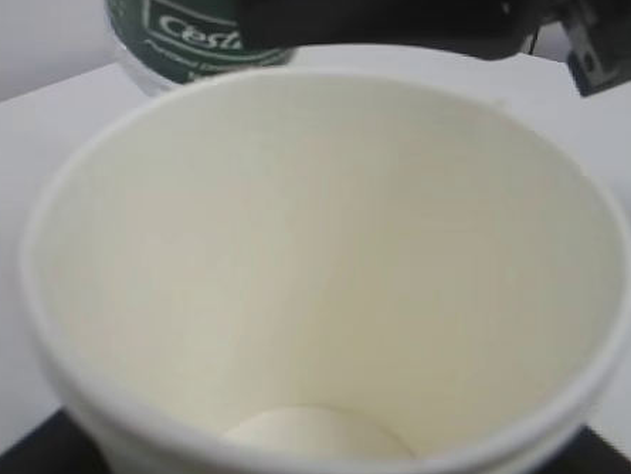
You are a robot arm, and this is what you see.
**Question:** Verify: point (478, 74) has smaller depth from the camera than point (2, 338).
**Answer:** No

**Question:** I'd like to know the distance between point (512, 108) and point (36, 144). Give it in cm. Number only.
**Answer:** 33.3

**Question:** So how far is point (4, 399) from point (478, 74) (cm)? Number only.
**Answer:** 46.6

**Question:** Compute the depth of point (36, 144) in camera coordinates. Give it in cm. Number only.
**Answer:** 40.0

